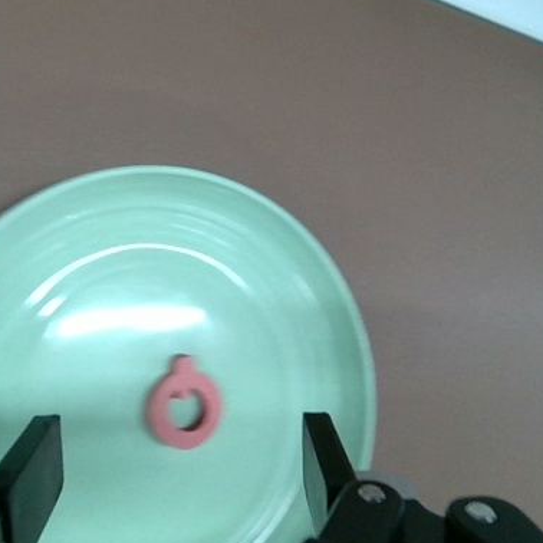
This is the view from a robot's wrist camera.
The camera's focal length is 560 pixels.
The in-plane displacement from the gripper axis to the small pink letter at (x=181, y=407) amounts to 0.004 metres left and 0.021 metres down.
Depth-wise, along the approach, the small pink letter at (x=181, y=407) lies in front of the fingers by 0.066 metres.
